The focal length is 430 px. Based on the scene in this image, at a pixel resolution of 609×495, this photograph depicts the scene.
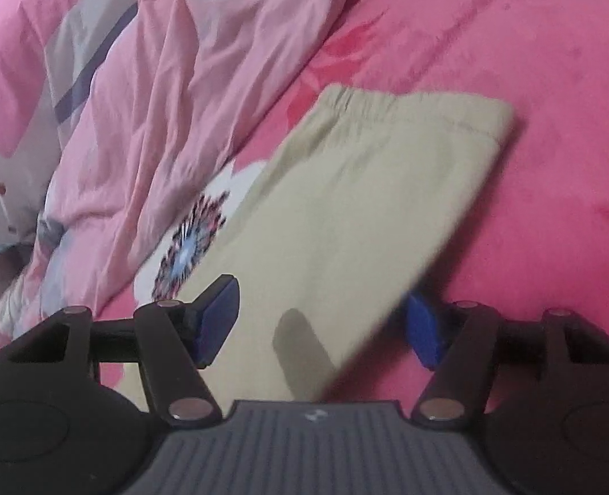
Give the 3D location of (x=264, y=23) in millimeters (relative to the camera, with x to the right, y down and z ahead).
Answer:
(-41, -219, 380)

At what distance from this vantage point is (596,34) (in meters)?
0.118

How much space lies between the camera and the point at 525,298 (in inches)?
4.09

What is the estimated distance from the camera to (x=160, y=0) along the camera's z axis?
1.370 feet

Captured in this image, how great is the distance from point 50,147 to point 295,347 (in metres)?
0.641

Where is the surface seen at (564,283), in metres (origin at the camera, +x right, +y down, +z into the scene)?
(0.067, 0.012, 0.096)

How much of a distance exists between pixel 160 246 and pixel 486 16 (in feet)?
1.260

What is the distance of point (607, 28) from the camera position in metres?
0.113

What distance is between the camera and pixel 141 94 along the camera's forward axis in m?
0.446

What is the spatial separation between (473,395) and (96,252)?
1.788 feet

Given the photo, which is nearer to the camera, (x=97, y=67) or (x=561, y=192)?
(x=561, y=192)

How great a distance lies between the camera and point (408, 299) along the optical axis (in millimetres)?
121

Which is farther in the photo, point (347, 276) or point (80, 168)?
point (80, 168)

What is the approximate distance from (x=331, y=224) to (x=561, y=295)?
0.095 m

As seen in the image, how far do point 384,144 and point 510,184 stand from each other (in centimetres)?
6.2

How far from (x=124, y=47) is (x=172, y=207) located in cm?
21.7

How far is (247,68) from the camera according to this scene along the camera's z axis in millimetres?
387

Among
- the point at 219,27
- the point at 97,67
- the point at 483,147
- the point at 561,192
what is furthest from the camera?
the point at 97,67

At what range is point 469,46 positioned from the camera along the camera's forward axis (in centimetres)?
18.6

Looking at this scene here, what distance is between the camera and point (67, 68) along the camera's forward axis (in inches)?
20.35

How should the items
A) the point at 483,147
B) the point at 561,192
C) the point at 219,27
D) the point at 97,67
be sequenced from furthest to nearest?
the point at 97,67 > the point at 219,27 > the point at 483,147 > the point at 561,192

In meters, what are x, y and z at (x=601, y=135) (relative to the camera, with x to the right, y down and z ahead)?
(0.090, -0.031, 0.104)
